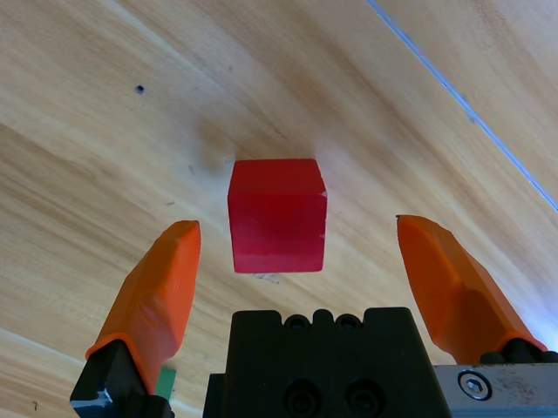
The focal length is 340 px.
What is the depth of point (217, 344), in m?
0.238
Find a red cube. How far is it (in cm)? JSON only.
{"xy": [277, 196], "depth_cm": 13.5}
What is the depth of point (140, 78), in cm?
15.0
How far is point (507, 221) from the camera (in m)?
0.192
